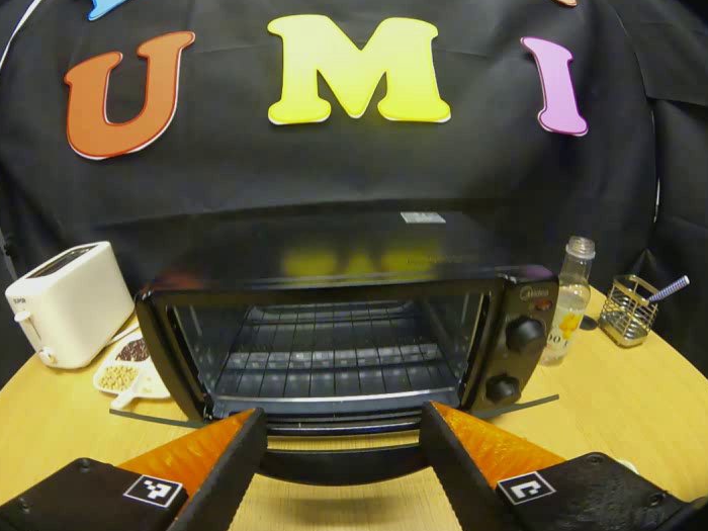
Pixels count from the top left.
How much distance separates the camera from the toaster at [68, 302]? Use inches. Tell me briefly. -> Maybe 12.3 inches.
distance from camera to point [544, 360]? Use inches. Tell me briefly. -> Somewhere near 13.5 inches.
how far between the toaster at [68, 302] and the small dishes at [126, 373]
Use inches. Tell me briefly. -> Close to 5.6 inches.
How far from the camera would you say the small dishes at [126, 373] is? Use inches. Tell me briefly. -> Close to 13.1 inches.
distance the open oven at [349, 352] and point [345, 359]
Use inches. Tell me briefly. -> approx 0.5 inches
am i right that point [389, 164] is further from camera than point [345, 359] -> Yes.
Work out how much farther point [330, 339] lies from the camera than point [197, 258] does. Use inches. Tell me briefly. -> That's about 4.1 inches.
